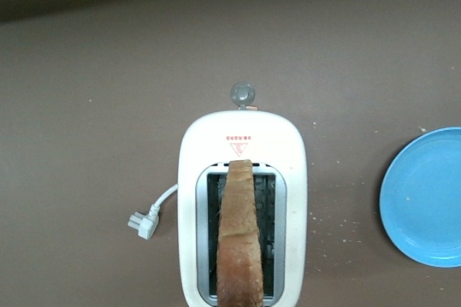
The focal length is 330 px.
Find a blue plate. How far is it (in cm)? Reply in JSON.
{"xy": [452, 195], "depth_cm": 47.3}
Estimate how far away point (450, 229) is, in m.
0.479
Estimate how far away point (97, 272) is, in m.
0.500
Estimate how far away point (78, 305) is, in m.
0.508
